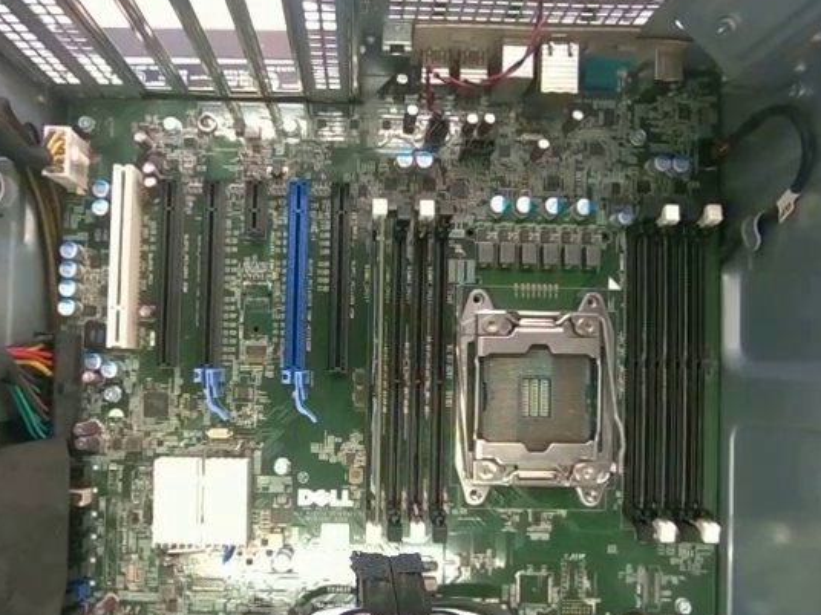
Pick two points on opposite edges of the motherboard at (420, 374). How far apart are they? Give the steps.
Actual size ≈ 30.9 cm
Opposite edges: (83, 374), (717, 374)
Apparent size = 717 - 83 = 634 px
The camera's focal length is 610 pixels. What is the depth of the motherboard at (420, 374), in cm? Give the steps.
Distance = focal length × actual size / apparent size = 610 × 30.9 / 634 = 29.7 cm
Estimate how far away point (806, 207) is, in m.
0.247
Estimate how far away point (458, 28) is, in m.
0.267
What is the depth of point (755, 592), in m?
0.270
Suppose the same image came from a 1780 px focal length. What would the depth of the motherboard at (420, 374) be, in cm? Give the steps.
Distance = focal length × actual size / apparent size = 1780 × 30.9 / 634 = 86.8 cm
